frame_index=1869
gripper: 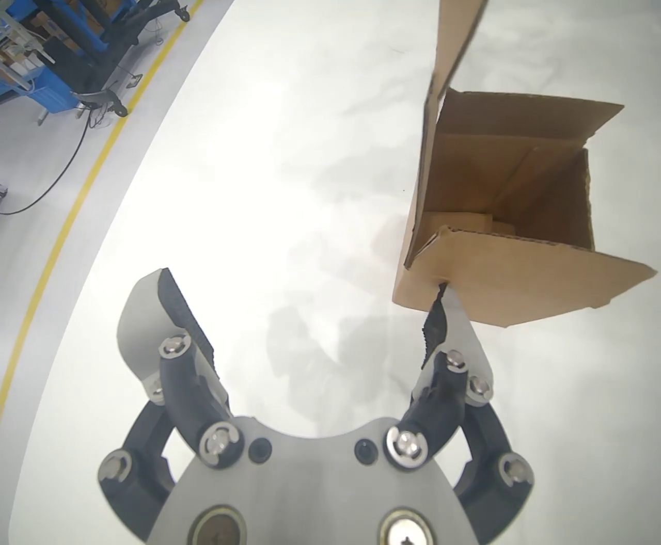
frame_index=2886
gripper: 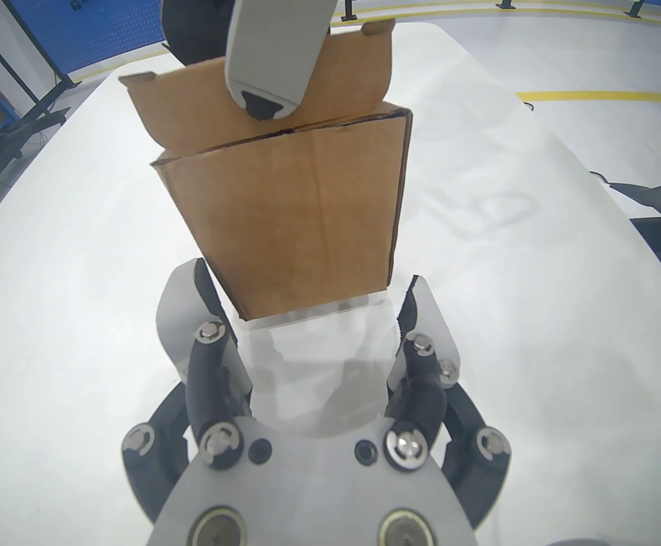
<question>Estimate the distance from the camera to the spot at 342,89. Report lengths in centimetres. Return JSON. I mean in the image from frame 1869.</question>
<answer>{"result_cm": 26.8}</answer>
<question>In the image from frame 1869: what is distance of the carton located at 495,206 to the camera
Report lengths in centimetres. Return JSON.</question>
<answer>{"result_cm": 16.4}</answer>
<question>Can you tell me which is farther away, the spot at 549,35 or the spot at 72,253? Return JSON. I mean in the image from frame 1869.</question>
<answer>{"result": "spot at 72,253"}</answer>
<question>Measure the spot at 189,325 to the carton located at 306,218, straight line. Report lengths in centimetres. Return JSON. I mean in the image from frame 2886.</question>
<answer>{"result_cm": 5.9}</answer>
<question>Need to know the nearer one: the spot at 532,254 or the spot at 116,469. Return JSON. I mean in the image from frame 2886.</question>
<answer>{"result": "spot at 116,469"}</answer>
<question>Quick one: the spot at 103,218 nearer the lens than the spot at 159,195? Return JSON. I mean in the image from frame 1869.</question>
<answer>{"result": false}</answer>
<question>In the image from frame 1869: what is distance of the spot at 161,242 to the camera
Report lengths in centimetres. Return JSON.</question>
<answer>{"result_cm": 25.9}</answer>
